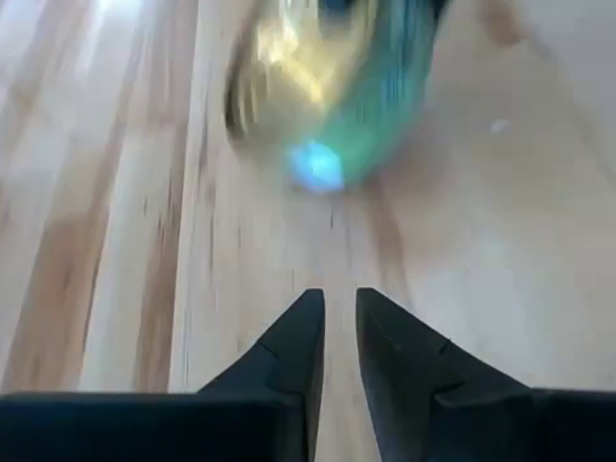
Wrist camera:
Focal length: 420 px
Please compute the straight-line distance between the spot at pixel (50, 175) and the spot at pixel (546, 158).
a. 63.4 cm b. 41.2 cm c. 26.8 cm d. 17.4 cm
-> c. 26.8 cm
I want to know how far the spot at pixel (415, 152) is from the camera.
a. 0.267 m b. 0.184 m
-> b. 0.184 m
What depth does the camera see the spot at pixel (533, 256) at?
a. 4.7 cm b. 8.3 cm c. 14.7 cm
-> c. 14.7 cm
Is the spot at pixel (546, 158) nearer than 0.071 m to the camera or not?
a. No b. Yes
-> a. No
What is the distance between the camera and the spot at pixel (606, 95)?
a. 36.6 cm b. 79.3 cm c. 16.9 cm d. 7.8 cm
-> c. 16.9 cm
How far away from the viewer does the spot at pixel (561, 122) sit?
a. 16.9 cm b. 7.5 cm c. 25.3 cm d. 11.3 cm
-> a. 16.9 cm
